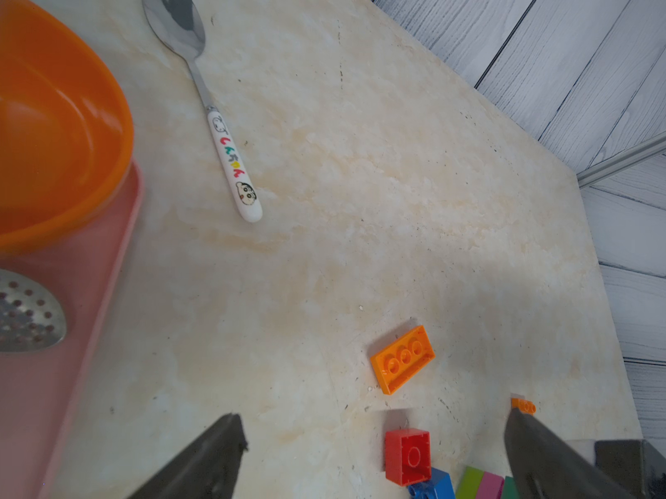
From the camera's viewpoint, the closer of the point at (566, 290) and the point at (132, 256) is the point at (132, 256).
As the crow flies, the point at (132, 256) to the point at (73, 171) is 48 millimeters.
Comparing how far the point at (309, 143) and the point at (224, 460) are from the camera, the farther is the point at (309, 143).
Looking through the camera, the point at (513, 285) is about 378 millimeters away.
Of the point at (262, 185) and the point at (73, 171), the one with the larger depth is the point at (262, 185).
